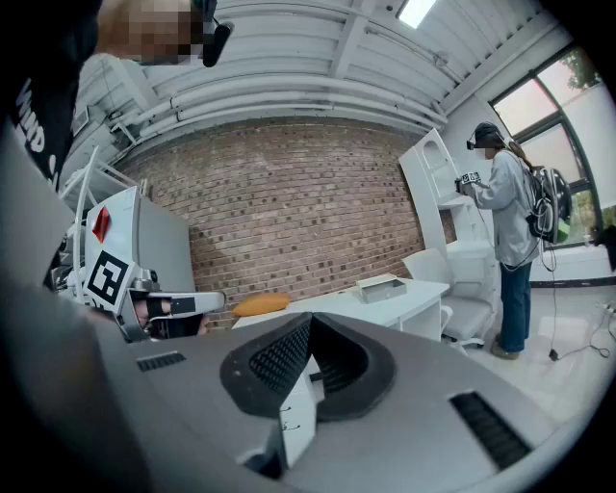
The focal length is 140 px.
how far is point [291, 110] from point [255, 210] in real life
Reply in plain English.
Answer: The 3D distance between point [255, 210] and point [291, 110] comes to 1.25 meters.
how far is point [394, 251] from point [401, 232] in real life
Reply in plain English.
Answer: The 3D distance between point [401, 232] and point [394, 251] comes to 0.23 meters.
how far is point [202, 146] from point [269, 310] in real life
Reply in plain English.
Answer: The 3D distance between point [269, 310] and point [202, 146] comes to 1.64 meters.
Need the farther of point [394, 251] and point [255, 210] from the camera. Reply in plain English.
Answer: Measured from the camera, the farther of point [394, 251] and point [255, 210] is point [394, 251].
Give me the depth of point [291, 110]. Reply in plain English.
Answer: By my estimate, point [291, 110] is 1.28 meters from the camera.
